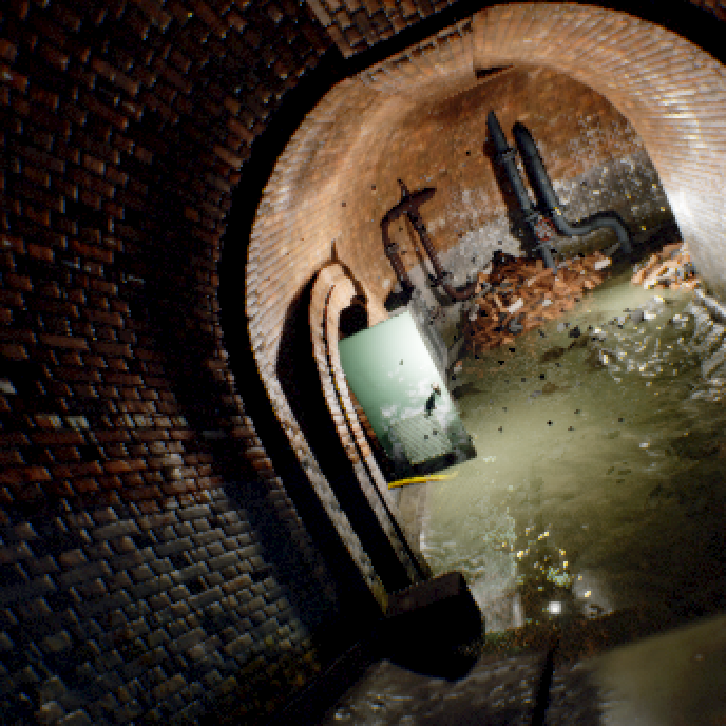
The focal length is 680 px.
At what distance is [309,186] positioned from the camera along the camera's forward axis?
6500 millimetres

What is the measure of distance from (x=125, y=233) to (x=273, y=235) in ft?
6.25

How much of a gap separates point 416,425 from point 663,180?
4.80 metres

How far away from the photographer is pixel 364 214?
10.5m

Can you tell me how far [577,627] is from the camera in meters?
5.70

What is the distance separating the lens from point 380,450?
8.82 m

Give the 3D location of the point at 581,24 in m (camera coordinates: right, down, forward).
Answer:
(1.69, -2.61, 4.97)

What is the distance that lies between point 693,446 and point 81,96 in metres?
6.54

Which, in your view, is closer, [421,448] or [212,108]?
[212,108]

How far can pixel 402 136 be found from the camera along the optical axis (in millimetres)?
10943

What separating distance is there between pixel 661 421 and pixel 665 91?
3789mm

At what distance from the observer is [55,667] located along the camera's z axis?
10.0 ft

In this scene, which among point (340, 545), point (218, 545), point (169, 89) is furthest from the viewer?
point (340, 545)

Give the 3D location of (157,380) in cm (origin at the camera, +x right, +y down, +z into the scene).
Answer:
(-124, 10, 436)

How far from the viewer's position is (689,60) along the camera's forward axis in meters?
4.75

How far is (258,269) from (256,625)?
2693 mm

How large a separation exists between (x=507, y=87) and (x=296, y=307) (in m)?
7.73

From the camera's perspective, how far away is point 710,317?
890 centimetres

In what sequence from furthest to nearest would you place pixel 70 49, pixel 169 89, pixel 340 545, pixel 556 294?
pixel 556 294
pixel 340 545
pixel 169 89
pixel 70 49

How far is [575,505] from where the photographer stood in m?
7.40

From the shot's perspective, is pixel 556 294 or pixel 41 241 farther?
pixel 556 294

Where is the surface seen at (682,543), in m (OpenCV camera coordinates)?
(2.98, 1.67, 6.01)

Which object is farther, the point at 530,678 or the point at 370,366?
the point at 370,366
